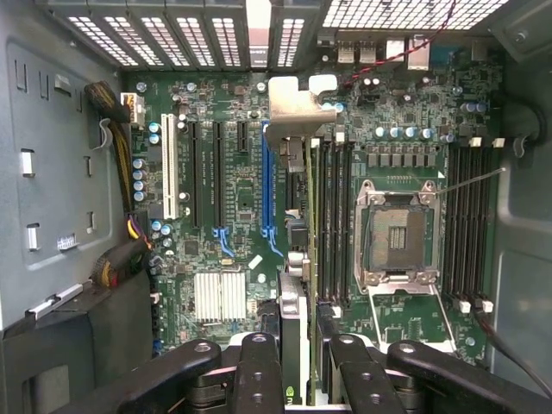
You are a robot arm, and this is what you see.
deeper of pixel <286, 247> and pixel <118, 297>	Pixel <286, 247>.
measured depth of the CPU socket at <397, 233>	11.8 inches.
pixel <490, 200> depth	11.9 inches.
